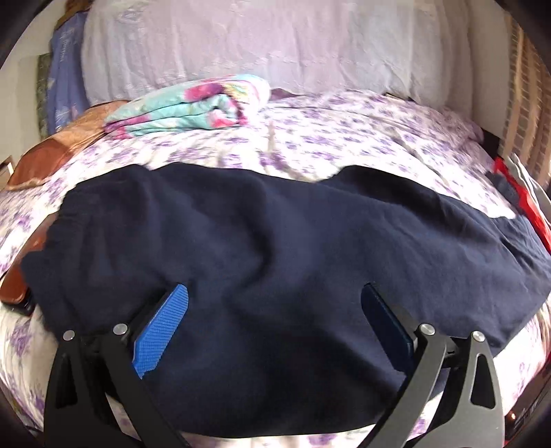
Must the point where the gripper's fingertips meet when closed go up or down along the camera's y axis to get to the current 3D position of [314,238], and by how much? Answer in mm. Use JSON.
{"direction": "up", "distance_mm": 25}

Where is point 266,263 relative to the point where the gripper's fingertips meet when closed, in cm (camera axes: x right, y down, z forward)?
(-0.4, -1.1, 0.4)

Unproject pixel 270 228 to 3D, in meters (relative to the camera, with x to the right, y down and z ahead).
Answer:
(-0.002, 0.002, 0.149)

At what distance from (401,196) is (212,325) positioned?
0.706 ft

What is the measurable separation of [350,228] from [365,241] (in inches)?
0.70

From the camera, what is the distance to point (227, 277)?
4.95 inches

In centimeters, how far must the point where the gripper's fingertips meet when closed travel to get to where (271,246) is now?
2.4

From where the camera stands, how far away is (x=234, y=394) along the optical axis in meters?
0.077

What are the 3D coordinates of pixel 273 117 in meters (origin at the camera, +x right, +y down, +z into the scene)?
(0.000, -0.320, 0.571)

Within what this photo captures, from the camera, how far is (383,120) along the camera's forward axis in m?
0.601

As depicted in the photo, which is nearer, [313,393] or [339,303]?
[313,393]

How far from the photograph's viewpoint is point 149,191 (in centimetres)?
12.5

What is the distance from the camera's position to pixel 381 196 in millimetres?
210

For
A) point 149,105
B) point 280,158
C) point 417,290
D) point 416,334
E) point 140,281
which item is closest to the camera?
point 416,334

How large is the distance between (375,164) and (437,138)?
0.562 meters

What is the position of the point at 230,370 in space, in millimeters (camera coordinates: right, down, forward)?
(-22, 72, 87)

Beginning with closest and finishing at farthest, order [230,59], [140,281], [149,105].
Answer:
[140,281] → [149,105] → [230,59]

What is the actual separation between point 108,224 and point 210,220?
0.075 m

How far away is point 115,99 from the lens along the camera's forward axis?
65.3 cm

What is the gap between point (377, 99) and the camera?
0.634m

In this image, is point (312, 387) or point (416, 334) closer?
point (416, 334)

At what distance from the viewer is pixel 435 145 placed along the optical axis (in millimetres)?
541

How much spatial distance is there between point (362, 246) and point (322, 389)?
110 millimetres

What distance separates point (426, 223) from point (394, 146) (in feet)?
1.186

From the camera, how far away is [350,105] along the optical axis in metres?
0.636

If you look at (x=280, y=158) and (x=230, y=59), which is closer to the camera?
(x=280, y=158)

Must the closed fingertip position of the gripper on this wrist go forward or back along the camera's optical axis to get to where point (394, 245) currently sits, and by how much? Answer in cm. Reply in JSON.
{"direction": "forward", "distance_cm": 2.6}
